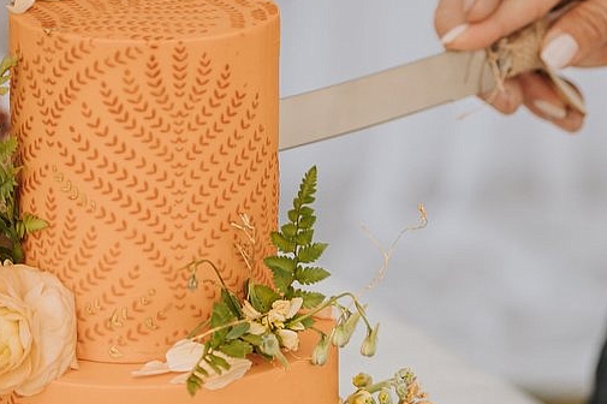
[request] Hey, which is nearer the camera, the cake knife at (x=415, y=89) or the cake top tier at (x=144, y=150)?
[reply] The cake top tier
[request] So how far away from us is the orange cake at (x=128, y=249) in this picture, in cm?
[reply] 84.5cm
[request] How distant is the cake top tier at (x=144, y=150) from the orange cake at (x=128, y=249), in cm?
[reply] 3.8cm
